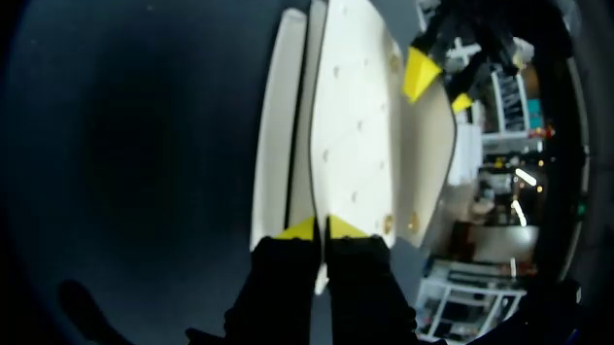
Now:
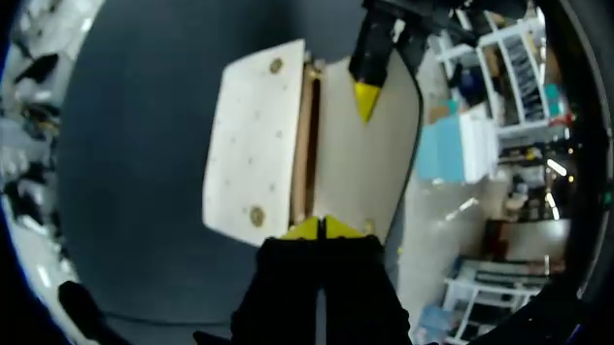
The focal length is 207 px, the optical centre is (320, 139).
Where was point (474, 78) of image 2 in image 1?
hidden
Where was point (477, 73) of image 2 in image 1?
hidden
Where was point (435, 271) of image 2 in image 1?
hidden
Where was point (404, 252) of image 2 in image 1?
hidden
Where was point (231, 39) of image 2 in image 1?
out of view
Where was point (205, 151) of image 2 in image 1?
[254, 132]
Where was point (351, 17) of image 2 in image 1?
out of view
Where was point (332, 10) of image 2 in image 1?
out of view
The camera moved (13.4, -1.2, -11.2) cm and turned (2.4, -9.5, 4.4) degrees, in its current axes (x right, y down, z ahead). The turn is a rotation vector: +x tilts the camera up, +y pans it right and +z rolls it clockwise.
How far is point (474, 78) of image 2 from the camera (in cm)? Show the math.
Match in image 1: hidden, so can't triangulate
Estimated depth: about 220.1 cm
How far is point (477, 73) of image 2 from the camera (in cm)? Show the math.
Match in image 1: hidden, so can't triangulate
Estimated depth: about 220.2 cm
